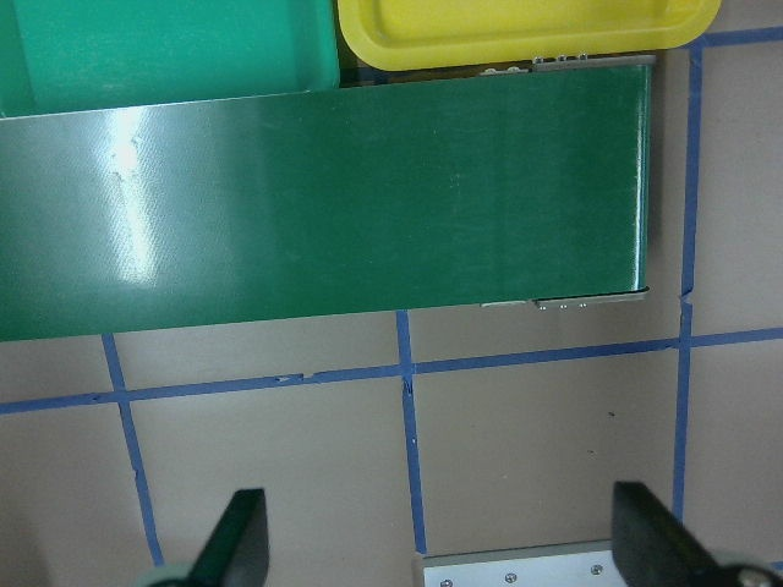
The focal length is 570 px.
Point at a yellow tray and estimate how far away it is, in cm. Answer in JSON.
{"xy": [393, 33], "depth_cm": 41.5}
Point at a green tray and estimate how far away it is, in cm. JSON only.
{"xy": [71, 54], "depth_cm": 41.6}
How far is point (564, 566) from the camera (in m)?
0.531
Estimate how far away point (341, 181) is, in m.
0.376
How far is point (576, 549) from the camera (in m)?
0.530
